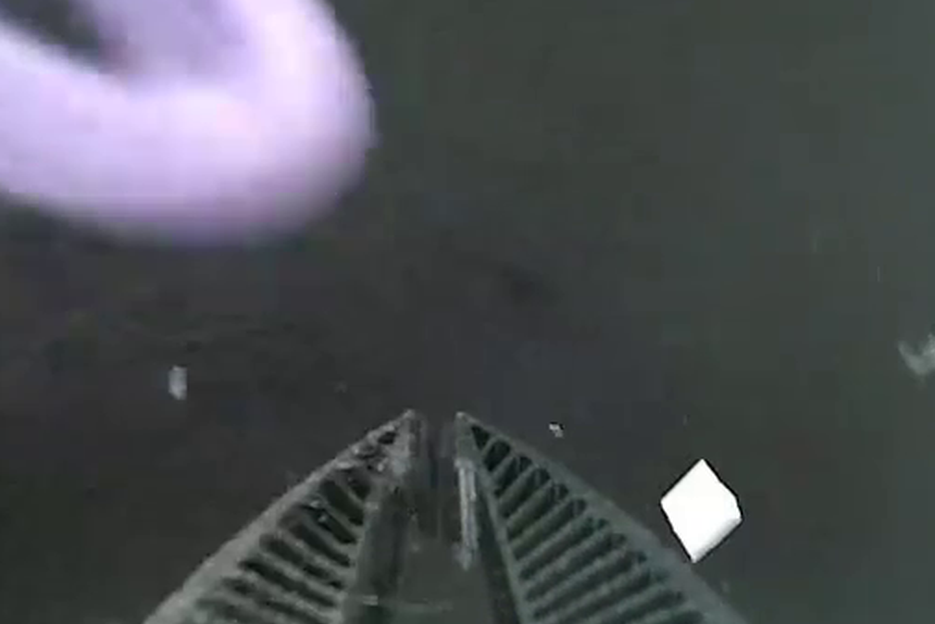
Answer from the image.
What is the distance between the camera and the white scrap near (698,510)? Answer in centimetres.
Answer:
28 centimetres
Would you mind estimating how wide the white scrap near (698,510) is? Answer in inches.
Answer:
1 inch
